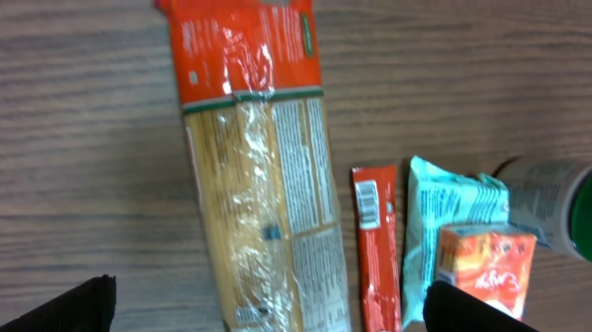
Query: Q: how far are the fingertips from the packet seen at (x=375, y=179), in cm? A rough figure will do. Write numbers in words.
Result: fifteen centimetres
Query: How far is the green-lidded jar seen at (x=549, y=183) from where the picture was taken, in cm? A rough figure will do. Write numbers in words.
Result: twenty-one centimetres
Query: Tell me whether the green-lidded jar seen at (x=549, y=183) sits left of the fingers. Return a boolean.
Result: false
